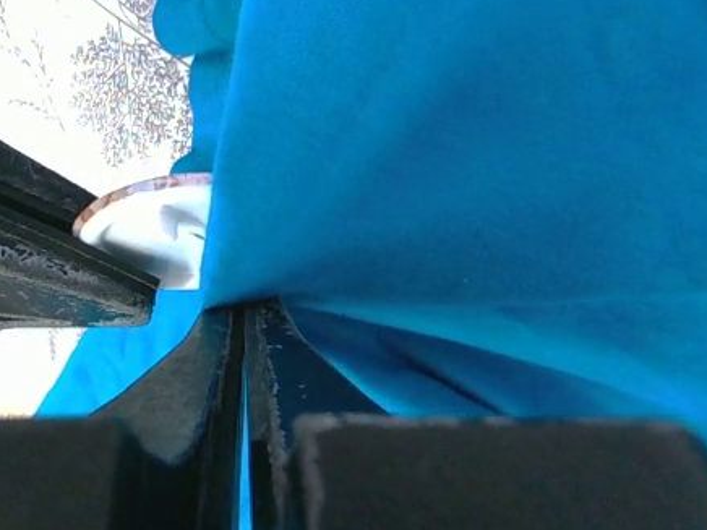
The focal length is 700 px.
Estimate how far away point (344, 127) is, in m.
0.15
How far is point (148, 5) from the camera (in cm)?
23.2
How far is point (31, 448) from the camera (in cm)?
3.3
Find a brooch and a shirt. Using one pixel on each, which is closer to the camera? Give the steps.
Brooch: pixel (153, 226), depth ≈ 12.5 cm
Shirt: pixel (561, 99), depth ≈ 16.4 cm
Depths: 12.5 < 16.4
Closer to the camera: brooch
